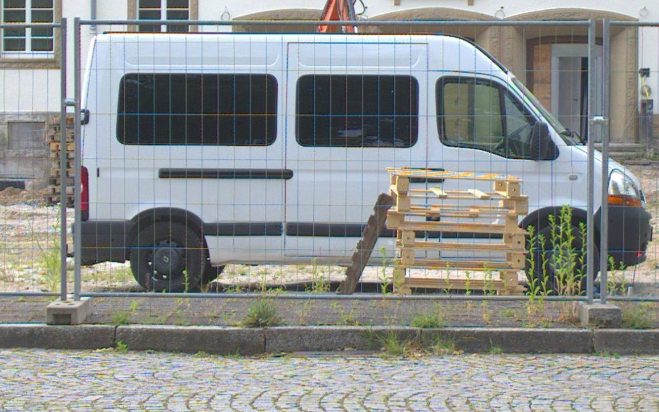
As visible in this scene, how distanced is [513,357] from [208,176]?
671 centimetres

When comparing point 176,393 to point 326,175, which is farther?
point 326,175

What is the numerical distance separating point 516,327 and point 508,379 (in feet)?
6.48

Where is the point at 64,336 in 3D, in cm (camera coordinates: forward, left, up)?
(1497, 173, -85)

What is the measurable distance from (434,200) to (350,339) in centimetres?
288

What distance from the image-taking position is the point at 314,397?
1171 cm

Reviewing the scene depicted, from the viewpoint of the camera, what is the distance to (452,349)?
14.8 metres

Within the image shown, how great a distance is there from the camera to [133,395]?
39.1 ft

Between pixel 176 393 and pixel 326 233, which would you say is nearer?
pixel 176 393

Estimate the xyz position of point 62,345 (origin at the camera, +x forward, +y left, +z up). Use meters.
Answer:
(14.92, 1.75, -0.90)

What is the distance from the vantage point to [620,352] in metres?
14.7

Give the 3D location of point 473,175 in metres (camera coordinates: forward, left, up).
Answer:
(20.58, -1.30, 0.27)

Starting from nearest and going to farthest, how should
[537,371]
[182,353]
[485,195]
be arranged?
[537,371] → [182,353] → [485,195]

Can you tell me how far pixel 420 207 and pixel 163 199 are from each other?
13.2 feet

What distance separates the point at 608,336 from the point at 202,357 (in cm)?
261

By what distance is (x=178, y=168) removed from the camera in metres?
20.8

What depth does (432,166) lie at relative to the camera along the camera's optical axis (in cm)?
2063

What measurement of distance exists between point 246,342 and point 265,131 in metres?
6.13

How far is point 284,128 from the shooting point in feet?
68.5

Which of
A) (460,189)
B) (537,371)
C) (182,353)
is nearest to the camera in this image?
(537,371)

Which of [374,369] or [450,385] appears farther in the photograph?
[374,369]

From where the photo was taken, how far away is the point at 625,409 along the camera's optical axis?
11416 millimetres

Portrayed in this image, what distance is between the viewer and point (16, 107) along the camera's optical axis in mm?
49657
